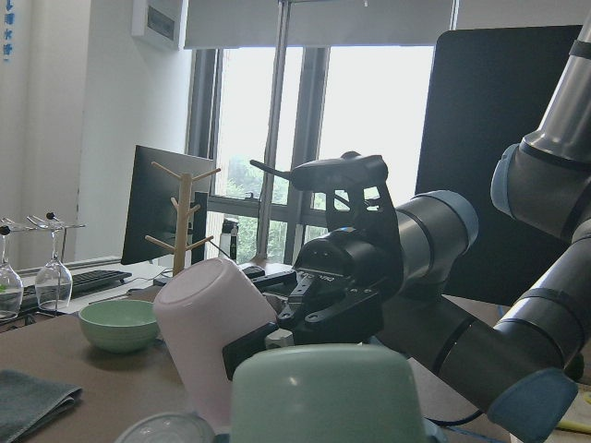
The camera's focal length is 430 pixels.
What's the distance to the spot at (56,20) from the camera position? 2.33 m.
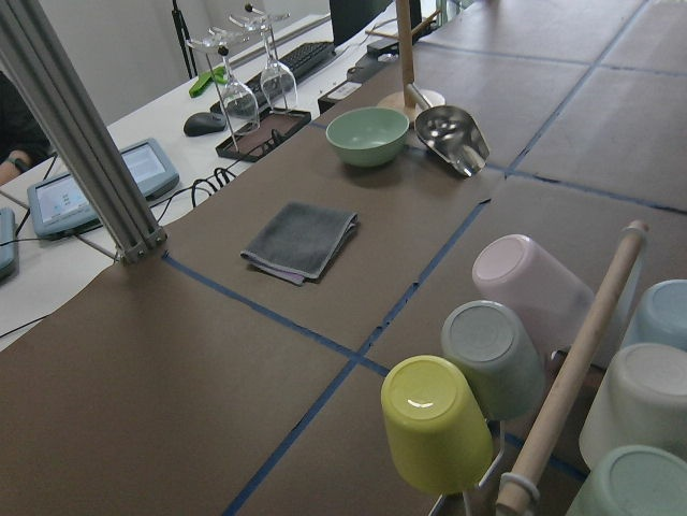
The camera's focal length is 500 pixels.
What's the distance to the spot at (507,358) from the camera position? 0.33 m.
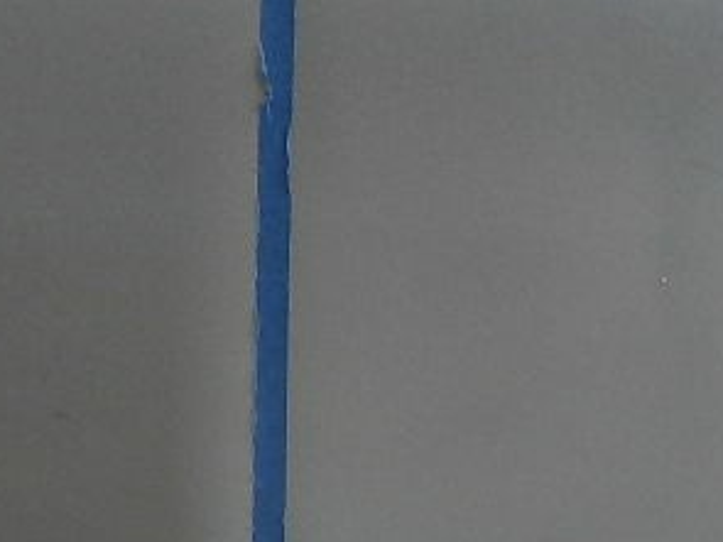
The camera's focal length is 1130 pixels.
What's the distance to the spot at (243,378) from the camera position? 0.34 m.
